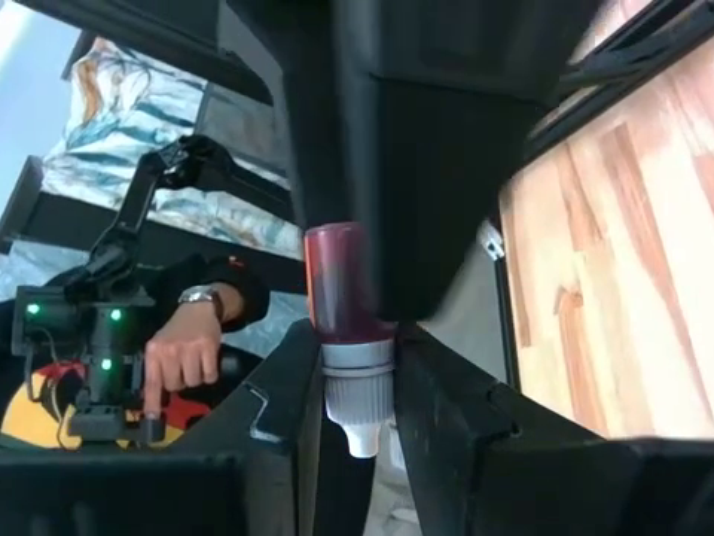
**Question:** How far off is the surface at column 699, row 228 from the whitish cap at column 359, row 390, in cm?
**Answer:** 46.8 centimeters

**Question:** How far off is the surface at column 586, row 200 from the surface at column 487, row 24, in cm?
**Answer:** 55.6 centimeters

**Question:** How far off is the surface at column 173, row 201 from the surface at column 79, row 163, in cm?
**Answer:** 51.6 centimeters

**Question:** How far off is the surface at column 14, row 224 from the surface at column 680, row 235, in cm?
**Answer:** 273.7 centimeters

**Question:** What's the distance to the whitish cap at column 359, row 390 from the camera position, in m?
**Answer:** 0.094 meters

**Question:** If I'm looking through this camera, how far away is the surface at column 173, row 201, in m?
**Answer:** 2.629 meters

